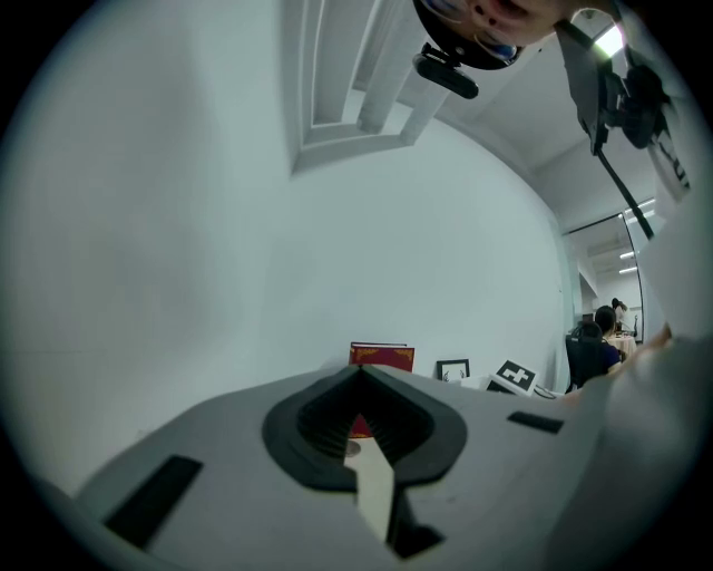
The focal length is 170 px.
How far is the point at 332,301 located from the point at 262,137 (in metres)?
0.469

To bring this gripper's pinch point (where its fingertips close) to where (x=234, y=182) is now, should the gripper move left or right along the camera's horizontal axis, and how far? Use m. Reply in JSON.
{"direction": "left", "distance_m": 0.227}

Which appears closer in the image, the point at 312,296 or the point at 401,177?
the point at 312,296

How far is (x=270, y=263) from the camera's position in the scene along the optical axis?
48.7 centimetres

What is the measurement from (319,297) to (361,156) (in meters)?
0.616

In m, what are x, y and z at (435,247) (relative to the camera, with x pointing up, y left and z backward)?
(0.149, -0.316, -0.635)

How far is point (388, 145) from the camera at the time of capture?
67.1 cm

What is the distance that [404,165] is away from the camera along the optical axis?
67.1 cm

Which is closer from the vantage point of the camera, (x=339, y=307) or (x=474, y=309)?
(x=339, y=307)

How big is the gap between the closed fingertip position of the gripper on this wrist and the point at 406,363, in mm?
366

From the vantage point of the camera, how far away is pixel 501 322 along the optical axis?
68.1cm

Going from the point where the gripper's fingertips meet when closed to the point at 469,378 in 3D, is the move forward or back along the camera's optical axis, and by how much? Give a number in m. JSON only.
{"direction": "forward", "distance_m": 0.214}

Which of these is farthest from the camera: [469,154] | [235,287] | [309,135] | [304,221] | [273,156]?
[469,154]

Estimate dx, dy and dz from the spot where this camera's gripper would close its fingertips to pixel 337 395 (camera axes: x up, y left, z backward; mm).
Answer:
(-6, 19, 30)

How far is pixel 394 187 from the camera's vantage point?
2.079 feet

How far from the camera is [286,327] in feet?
1.550

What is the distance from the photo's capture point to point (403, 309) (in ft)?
1.856

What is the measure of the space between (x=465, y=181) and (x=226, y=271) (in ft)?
3.715

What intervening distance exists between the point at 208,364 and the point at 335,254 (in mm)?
438

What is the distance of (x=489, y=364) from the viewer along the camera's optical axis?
0.630 metres

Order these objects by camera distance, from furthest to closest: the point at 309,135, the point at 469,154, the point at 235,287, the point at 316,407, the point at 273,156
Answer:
the point at 469,154, the point at 309,135, the point at 273,156, the point at 235,287, the point at 316,407

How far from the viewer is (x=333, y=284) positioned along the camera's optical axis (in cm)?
52.3

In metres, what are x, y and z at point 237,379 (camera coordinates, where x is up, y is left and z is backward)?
(-0.227, 0.281, -0.317)

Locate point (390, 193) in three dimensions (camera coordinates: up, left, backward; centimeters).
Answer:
(36.5, -13.6, -62.4)

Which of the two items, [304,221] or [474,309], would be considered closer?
[304,221]

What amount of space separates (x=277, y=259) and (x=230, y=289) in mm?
223

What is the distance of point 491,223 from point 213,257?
1165 mm
